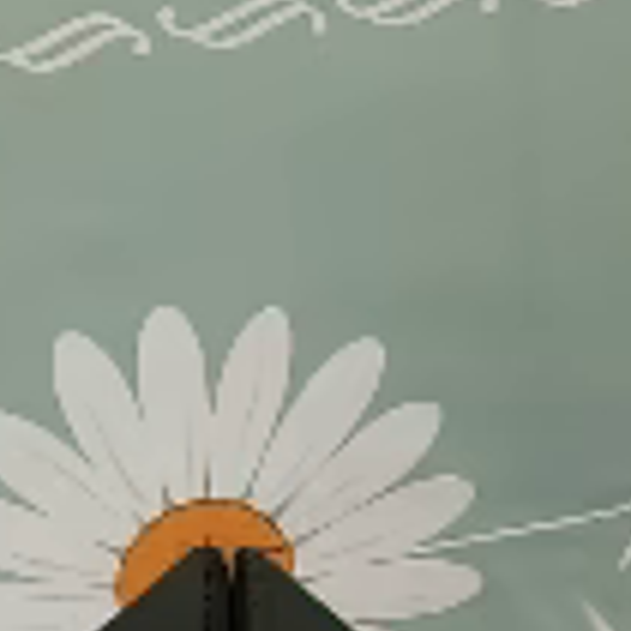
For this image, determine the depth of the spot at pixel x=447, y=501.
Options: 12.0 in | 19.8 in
12.0 in
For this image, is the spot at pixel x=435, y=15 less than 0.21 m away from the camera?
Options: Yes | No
No
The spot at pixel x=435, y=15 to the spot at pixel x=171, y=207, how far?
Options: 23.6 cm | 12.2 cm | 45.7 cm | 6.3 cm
6.3 cm
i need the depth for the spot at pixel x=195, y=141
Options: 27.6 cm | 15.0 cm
27.6 cm
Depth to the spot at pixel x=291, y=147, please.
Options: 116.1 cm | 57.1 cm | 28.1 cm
28.1 cm
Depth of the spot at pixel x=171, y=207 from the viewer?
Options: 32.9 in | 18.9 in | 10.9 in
10.9 in
